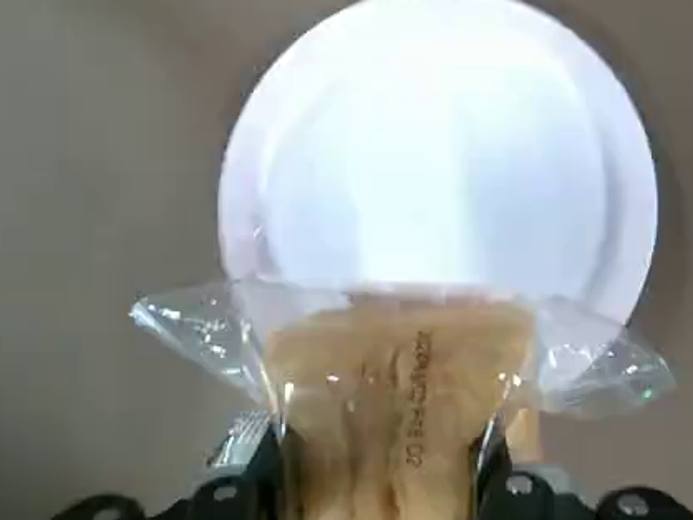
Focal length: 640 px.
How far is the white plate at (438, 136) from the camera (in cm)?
27.5
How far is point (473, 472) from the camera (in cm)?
13.1
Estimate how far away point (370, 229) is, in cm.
28.5
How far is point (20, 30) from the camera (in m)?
0.324
